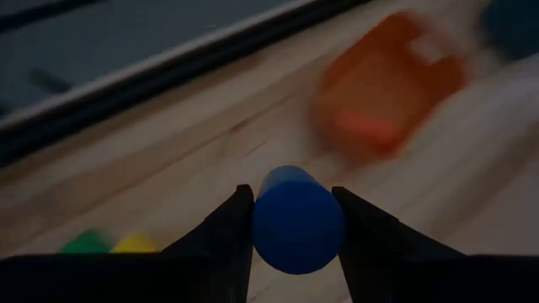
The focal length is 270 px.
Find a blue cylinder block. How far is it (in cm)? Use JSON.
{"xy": [296, 218], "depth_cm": 8.3}
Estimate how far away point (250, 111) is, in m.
0.266
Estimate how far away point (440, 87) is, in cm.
28.1
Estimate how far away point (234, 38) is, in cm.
27.8
